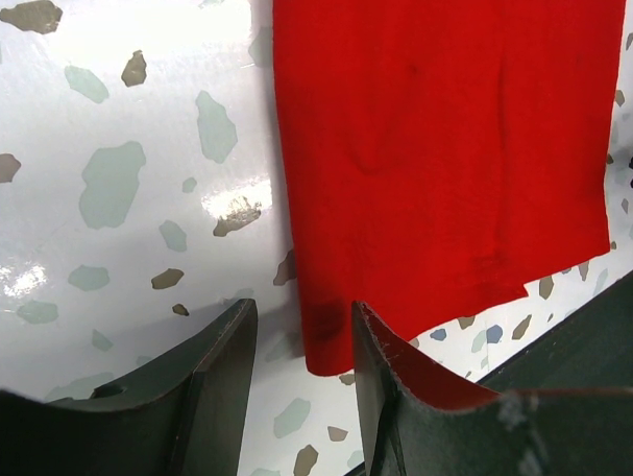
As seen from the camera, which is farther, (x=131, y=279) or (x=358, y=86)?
(x=358, y=86)

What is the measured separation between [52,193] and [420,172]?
0.132 metres

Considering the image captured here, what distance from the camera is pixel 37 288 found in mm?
118

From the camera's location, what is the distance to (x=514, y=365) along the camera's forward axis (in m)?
0.246

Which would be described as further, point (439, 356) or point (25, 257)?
point (439, 356)

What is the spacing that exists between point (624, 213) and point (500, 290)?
14.3 centimetres

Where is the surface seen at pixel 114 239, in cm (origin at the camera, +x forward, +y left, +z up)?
(12.5, 6.2, 0.0)

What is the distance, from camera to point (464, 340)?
22.1 centimetres

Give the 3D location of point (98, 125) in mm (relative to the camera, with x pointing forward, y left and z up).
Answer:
(117, 62, 32)

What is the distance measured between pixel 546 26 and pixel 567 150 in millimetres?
66

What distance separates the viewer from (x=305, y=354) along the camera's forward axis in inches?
6.68

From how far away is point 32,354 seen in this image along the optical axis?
0.121m

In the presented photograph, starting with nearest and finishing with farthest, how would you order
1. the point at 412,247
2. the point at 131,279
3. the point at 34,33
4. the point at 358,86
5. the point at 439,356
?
the point at 34,33 < the point at 131,279 < the point at 358,86 < the point at 412,247 < the point at 439,356

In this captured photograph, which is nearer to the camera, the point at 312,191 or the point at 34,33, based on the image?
the point at 34,33

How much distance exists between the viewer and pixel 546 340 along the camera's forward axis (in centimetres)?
25.9

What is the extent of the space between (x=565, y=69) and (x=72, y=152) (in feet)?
0.744

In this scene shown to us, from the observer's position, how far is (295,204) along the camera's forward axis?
145mm

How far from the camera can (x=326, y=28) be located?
139mm

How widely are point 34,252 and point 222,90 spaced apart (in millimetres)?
73

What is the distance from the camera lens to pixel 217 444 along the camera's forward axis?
0.090 meters

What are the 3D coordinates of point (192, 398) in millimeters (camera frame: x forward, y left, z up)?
(73, 22, -29)

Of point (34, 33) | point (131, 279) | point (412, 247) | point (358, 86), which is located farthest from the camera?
point (412, 247)

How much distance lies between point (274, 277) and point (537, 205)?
0.153 meters
